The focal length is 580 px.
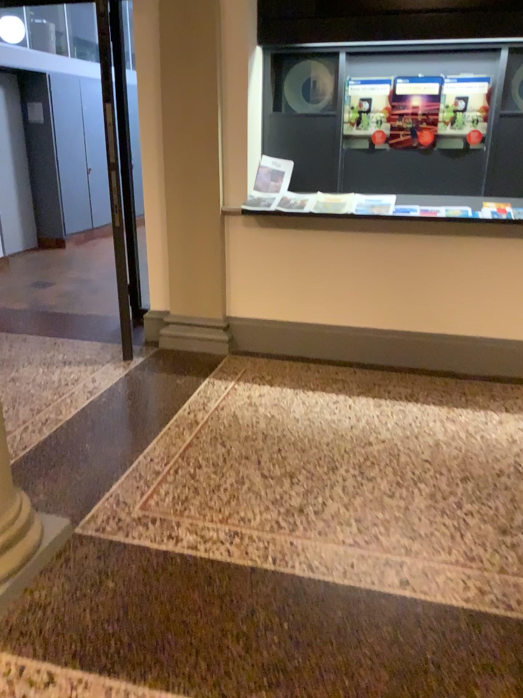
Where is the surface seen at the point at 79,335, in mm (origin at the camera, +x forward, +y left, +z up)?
(4203, 1317, 43)

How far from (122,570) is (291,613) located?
601 mm

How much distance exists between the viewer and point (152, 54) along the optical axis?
141 inches

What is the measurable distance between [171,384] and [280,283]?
41.0 inches

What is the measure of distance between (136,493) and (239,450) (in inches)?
21.7

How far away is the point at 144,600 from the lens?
6.12ft

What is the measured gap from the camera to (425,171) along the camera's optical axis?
12.3 ft

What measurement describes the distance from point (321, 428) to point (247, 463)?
0.51 meters

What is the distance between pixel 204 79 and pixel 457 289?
6.65ft

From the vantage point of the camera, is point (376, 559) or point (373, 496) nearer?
point (376, 559)

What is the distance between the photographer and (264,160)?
392 cm

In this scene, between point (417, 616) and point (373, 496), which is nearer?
point (417, 616)

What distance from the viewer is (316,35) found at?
3.66 meters

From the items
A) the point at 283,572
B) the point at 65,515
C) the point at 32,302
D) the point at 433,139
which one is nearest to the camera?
the point at 283,572

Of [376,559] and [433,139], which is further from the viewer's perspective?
[433,139]

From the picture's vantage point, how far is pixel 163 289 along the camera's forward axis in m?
4.05

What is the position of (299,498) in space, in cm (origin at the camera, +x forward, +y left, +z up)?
(238, -16, -65)

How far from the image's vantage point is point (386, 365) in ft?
12.5

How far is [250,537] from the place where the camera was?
2164 mm

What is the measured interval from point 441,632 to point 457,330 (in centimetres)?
227

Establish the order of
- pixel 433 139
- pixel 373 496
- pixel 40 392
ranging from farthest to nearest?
pixel 433 139 → pixel 40 392 → pixel 373 496

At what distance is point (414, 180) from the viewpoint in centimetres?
379

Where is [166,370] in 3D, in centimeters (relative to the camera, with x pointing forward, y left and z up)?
(365, 59, -19)
